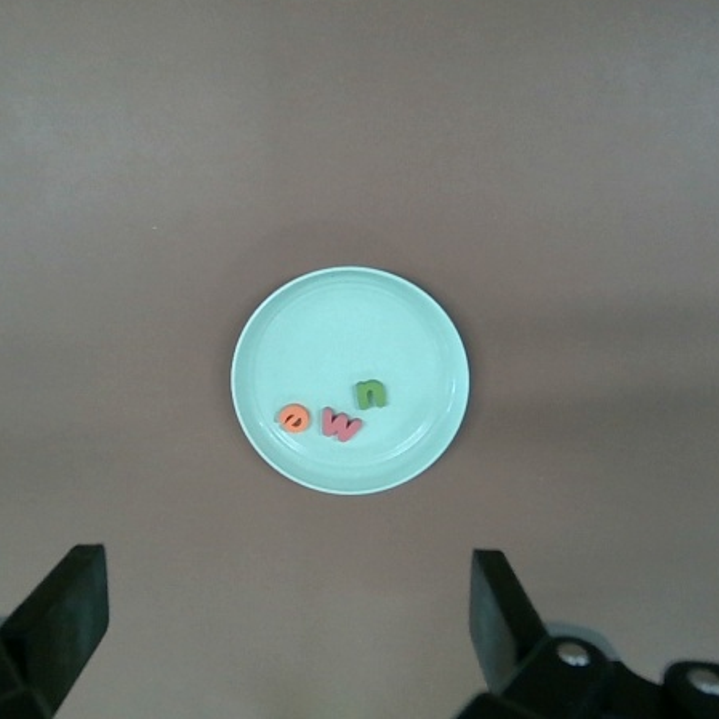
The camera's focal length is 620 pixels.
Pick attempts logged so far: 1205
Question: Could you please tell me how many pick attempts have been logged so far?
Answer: 1205 pick attempts

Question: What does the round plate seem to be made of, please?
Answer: Probably plastic

Question: Seen from my wrist camera, is the green plate at (x=300, y=337) above or below my line, and how far in inches?
Answer: Move 0.7 inches up.

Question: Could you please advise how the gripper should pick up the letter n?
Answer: Pinch it gently by its sides, keeping the fingertips from pressing hard on the dish beneath it.

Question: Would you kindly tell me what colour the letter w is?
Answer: Pinkish red

